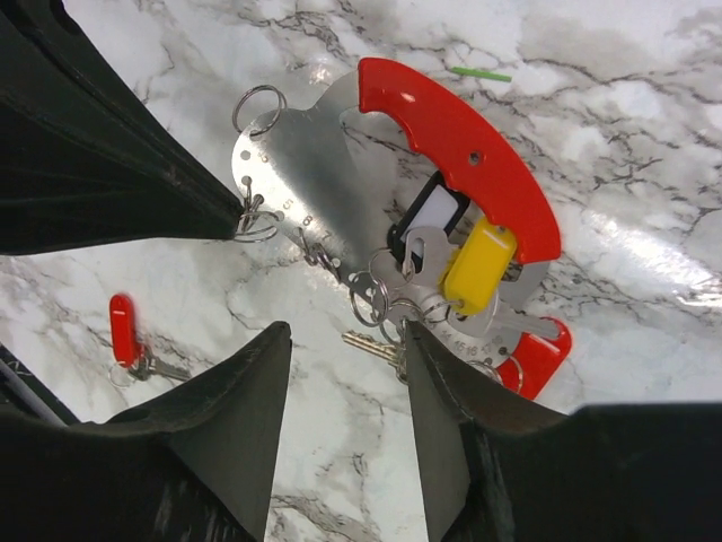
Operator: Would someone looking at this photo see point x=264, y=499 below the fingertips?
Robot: yes
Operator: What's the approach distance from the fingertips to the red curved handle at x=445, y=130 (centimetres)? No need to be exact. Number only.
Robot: 8
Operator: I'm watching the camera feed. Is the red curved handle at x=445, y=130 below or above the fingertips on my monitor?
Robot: above
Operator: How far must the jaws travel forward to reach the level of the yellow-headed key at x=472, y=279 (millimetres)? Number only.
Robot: 37
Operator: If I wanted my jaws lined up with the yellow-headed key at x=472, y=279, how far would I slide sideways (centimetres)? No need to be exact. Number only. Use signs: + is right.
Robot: 5
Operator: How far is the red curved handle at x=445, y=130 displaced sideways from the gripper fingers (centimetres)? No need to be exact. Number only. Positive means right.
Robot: 4
